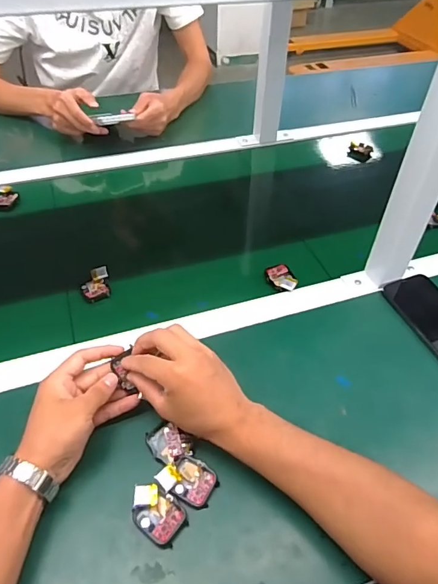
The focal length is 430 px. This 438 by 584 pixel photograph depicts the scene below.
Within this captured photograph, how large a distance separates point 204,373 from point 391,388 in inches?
9.47

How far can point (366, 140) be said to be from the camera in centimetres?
85.1

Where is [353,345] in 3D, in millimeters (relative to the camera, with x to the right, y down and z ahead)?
(167, 66, 538)

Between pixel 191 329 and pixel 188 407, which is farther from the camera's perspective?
pixel 191 329

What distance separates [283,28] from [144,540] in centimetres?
76.8

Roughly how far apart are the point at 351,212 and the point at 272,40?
373 mm

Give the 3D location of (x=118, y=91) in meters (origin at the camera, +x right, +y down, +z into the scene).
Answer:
(-0.239, -0.482, 1.032)

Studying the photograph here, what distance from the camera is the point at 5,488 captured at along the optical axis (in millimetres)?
374

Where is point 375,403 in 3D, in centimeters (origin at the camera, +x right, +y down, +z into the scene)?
(18.0, 12.7, 49.7)

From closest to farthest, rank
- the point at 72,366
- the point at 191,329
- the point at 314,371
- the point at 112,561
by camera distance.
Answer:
1. the point at 112,561
2. the point at 72,366
3. the point at 314,371
4. the point at 191,329

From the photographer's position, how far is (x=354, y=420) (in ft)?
1.591

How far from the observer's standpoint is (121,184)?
90.7 centimetres

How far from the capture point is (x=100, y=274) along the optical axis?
2.000 ft

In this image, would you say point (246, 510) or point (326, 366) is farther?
point (326, 366)

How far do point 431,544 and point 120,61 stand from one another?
1041 millimetres

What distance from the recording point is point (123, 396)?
0.468 metres

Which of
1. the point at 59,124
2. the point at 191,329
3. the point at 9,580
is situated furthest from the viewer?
the point at 59,124

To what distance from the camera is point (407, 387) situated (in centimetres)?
50.7

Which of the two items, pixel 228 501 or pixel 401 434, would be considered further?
pixel 401 434

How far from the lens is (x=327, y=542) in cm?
39.7

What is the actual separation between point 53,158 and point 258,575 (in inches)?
32.56

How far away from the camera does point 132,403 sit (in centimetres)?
46.8

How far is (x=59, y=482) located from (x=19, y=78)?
105.1cm
